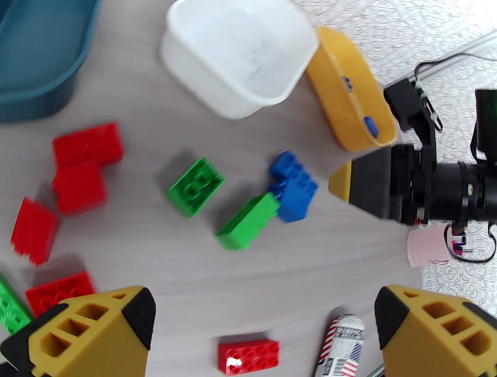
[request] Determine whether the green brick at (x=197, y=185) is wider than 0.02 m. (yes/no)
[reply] Yes.
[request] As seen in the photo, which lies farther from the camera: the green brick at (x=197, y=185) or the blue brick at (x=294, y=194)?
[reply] The blue brick.
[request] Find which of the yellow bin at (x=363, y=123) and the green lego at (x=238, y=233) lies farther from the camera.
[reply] The yellow bin.
